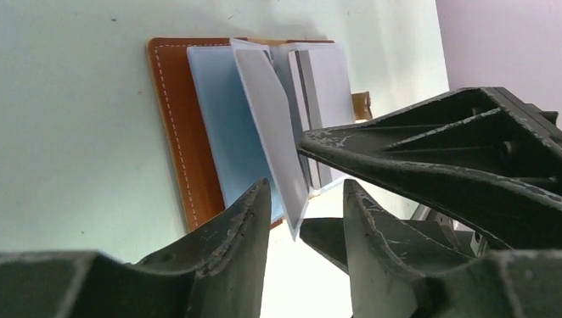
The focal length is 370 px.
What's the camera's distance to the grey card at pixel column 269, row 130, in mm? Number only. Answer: 174
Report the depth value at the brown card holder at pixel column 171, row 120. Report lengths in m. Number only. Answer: 0.16
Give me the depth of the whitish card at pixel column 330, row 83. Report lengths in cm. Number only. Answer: 24
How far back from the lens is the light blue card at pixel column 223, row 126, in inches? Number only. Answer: 7
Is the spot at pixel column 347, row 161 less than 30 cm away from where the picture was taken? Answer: Yes
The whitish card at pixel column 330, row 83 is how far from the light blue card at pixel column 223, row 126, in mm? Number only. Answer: 90
